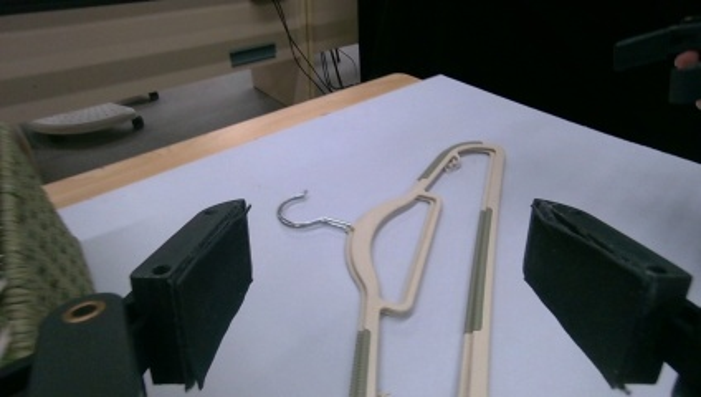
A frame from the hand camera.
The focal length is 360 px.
Estimate the distance between the camera and the spot at x=463, y=344. [inches] Just the number.
10.2
Could you estimate how far the spot at x=386, y=272 is from the camera? [inches] Just the number.
12.2
How far away from the viewer does the spot at x=346, y=377 sit? [inches] Just the number.
9.4
